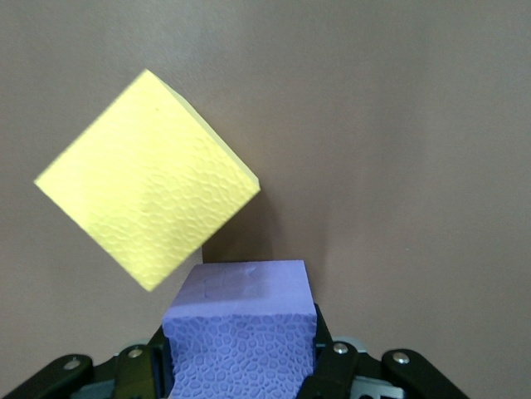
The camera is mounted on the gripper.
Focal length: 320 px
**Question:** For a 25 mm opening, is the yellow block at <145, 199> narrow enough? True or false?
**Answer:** False.

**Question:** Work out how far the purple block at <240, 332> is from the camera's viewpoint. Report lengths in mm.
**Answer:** Looks like 121 mm.

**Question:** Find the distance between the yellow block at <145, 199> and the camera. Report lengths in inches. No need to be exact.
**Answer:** Its depth is about 5 in.

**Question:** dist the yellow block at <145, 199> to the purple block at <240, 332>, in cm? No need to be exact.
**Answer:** 6 cm or so.

